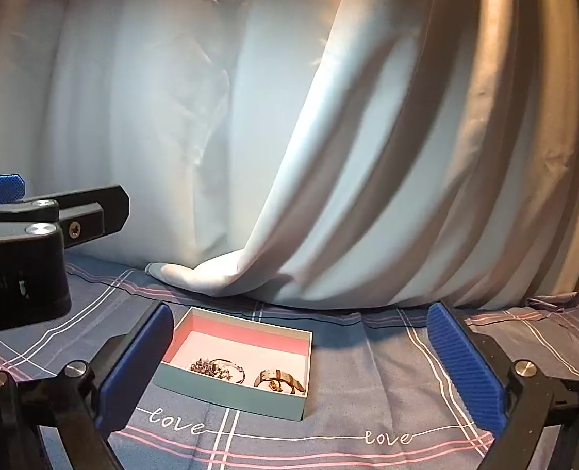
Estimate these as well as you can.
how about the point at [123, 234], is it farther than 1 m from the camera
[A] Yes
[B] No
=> B
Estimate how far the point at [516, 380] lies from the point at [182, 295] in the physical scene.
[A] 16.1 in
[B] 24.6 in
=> B
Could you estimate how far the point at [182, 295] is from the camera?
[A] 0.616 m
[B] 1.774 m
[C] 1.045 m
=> A
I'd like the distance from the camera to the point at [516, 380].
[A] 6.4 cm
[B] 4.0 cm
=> A
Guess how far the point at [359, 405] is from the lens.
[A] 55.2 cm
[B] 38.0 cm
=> B
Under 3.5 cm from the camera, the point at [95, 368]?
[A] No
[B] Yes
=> A
